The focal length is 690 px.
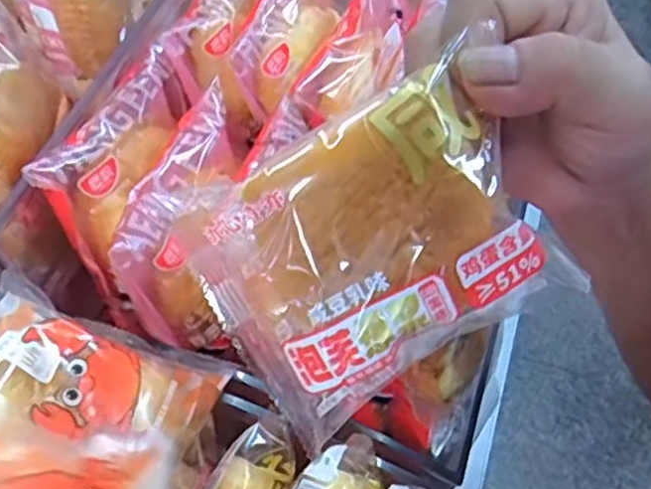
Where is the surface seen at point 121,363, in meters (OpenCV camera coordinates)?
(-0.088, 0.051, 0.301)

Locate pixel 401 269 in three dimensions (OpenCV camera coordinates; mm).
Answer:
(24, 8, 215)

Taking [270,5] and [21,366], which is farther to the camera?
[270,5]

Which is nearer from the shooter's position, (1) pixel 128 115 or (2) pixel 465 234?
(2) pixel 465 234

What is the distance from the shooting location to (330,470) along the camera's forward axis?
0.325 meters

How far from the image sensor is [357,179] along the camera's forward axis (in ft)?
0.685

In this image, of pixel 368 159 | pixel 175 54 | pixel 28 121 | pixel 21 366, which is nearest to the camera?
pixel 368 159

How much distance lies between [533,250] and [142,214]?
199 millimetres

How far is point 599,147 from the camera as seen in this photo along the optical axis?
0.770ft

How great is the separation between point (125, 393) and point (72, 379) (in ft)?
0.072

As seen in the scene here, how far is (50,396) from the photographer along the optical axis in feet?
0.923

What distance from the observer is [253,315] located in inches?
9.06

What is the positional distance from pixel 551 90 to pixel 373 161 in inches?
2.47

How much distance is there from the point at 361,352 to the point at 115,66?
26.1cm

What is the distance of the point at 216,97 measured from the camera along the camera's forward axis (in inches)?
15.05

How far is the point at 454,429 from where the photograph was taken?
389mm

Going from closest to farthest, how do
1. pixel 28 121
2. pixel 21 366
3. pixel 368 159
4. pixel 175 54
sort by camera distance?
pixel 368 159, pixel 21 366, pixel 28 121, pixel 175 54

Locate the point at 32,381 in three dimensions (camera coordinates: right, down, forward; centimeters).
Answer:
(-11.8, 5.5, 28.1)

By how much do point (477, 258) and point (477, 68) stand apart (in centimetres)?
6.1

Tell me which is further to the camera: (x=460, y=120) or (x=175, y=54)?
(x=175, y=54)

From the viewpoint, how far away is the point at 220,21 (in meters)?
0.411

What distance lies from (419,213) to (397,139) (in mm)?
23

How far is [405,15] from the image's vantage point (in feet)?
1.499
